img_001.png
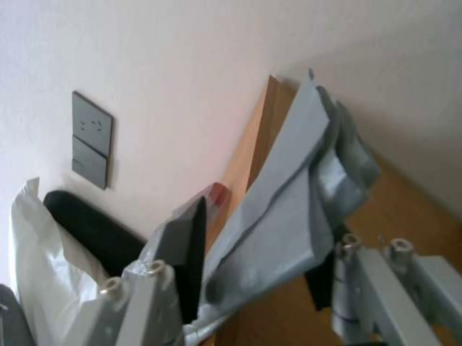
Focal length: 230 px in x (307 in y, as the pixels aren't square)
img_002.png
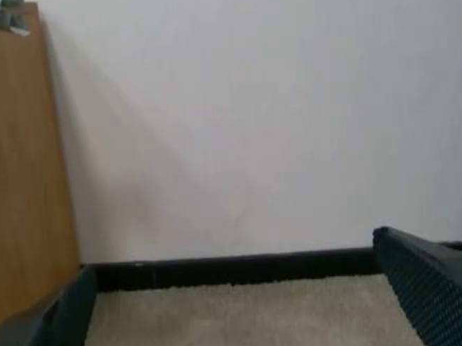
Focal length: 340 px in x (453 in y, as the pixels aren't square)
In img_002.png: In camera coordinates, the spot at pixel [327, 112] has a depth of 0.66 metres.
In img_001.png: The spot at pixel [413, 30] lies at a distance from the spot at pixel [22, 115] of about 0.76 metres.
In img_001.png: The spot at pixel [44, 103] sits 0.51 metres from the camera.
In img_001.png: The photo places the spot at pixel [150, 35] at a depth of 0.38 metres.
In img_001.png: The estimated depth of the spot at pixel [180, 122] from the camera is 0.45 metres.
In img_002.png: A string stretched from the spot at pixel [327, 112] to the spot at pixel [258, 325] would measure 0.33 metres.
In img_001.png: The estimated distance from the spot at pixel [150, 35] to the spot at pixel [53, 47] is 0.21 metres.
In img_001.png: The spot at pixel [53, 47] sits 0.44 metres from the camera.
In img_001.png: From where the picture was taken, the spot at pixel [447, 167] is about 0.37 metres away.
